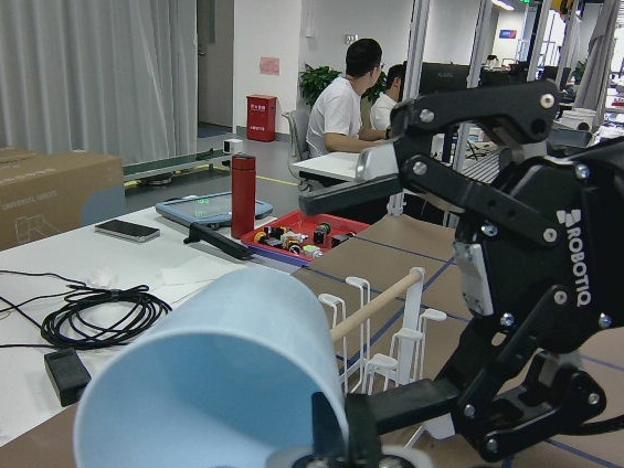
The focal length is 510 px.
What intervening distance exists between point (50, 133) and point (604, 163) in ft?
13.119

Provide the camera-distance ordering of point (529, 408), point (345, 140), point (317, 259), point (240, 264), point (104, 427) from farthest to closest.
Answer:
point (345, 140), point (240, 264), point (317, 259), point (529, 408), point (104, 427)

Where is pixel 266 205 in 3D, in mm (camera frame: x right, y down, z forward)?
(-132, -82, 1495)

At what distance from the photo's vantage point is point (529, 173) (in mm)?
201

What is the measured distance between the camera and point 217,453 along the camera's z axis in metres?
0.175

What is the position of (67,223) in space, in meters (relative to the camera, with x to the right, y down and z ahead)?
(-1.407, -0.060, 2.944)

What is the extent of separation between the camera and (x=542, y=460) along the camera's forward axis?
0.599m

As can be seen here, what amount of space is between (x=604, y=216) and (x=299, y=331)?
12.9 centimetres

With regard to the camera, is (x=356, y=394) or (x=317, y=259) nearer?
(x=356, y=394)

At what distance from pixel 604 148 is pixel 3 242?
9.624ft

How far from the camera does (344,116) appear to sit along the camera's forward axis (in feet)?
8.455

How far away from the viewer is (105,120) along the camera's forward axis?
395.9 centimetres

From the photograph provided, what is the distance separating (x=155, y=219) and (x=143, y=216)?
4.2 centimetres

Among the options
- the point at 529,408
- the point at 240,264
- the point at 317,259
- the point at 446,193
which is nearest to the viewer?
the point at 446,193

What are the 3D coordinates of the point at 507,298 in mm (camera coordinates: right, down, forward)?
(78, 26, 205)

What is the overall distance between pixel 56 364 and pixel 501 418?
739 millimetres

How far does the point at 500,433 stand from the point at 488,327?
0.044m

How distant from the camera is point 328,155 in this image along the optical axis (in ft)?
8.144

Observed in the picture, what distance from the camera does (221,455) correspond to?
175mm

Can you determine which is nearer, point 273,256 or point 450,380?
point 450,380

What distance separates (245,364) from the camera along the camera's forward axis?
0.205 meters

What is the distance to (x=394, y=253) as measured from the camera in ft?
3.822

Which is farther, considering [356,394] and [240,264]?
[240,264]
